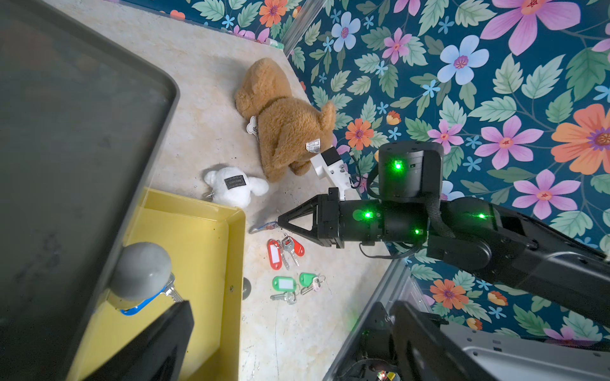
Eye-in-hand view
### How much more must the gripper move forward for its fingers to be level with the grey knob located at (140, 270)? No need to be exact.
2 cm

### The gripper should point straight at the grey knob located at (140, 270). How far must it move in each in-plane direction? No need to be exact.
8 cm left and 0 cm up

